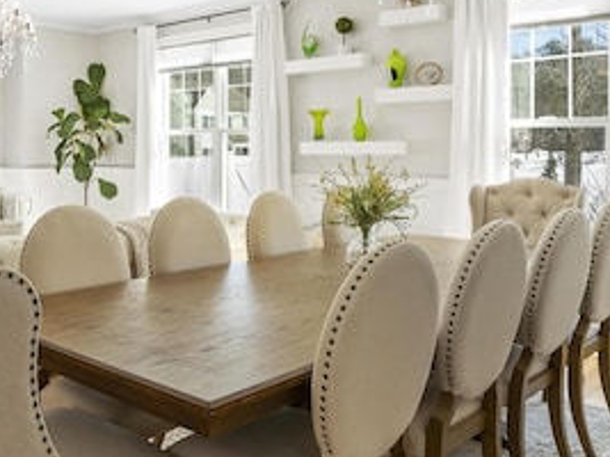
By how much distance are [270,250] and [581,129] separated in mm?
2833

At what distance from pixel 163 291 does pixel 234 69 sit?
4958 mm

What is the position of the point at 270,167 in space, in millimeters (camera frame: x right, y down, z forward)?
(-329, -548, 6333)

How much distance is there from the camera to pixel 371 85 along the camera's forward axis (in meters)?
5.86

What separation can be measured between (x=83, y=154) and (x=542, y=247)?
5.62 meters

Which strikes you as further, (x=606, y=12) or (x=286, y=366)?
(x=606, y=12)

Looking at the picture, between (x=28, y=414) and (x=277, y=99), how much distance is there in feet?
17.1

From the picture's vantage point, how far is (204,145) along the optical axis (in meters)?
7.24

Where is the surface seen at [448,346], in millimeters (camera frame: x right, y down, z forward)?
(354, 299, 2004)

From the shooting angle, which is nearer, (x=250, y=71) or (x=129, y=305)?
(x=129, y=305)

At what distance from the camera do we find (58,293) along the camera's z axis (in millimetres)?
2248

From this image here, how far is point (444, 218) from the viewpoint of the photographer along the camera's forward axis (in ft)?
17.9

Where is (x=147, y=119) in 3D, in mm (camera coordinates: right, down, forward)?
(-1699, -1169, 7364)

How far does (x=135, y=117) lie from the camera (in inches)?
295

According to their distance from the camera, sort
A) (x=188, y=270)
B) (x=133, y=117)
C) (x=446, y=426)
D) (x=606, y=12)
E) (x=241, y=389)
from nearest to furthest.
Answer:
(x=241, y=389) < (x=446, y=426) < (x=188, y=270) < (x=606, y=12) < (x=133, y=117)

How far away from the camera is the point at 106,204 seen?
25.6ft

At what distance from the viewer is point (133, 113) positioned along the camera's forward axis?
7626 millimetres

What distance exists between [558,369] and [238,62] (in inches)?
189

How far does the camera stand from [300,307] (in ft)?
7.31

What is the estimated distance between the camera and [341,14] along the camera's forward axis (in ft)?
19.4

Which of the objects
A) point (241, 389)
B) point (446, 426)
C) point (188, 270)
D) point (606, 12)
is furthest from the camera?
point (606, 12)

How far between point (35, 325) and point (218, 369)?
19.4 inches
